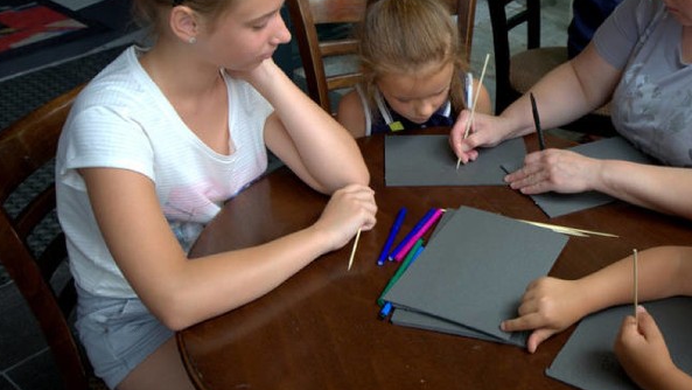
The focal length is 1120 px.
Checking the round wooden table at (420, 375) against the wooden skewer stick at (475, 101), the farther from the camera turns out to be the wooden skewer stick.
